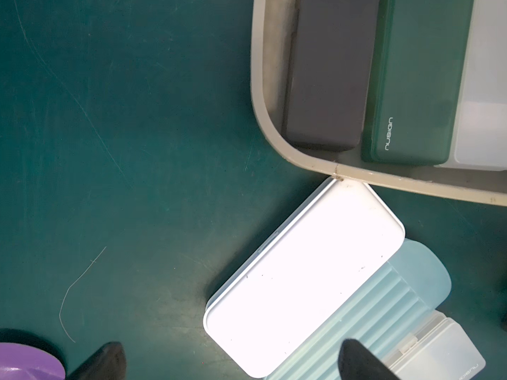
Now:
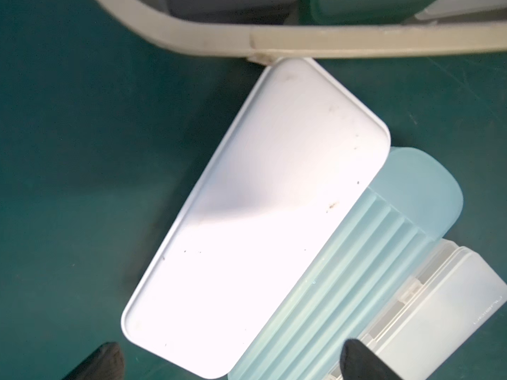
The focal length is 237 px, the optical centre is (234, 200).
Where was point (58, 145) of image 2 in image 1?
[194, 189]
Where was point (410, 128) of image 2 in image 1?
[418, 229]
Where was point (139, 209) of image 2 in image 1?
[231, 241]
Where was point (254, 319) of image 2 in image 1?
[294, 338]
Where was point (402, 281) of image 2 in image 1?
[403, 335]
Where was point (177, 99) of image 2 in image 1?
[273, 178]
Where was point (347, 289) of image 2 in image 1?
[362, 332]
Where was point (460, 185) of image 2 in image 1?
[450, 274]
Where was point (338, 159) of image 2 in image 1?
[370, 239]
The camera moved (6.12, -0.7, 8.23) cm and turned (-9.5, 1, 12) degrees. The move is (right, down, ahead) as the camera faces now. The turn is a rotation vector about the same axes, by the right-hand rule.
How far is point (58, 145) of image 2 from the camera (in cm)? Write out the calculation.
Match in image 1: (194, 189)
Lens distortion: small
With the camera's turn undone = (194, 189) rotated by (9.5, -1, -12) degrees = (183, 158)
Disparity in x = 183 - 58 = 125 px
Pixels from centre = 183 - 234 = -51 px
Depth = (focal length * move right - pixels from centre * move ahead) / disparity = (237 * 6.12 - (-51) * 8.23) / 125 = (1450.44 - (-419.73)) / 125 = 1870.17 / 125 = 15.0 cm
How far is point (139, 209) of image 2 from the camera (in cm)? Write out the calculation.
Match in image 1: (231, 241)
Lens distortion: small
With the camera's turn undone = (231, 241) rotated by (9.5, -1, -12) degrees = (231, 202)
Disparity in x = 231 - 139 = 92 px
Pixels from centre = 231 - 234 = -3 px
Depth = (focal length * move right - pixels from centre * move ahead) / disparity = (237 * 6.12 - (-3) * 8.23) / 92 = (1450.44 - (-24.69)) / 92 = 1475.13 / 92 = 16.0 cm
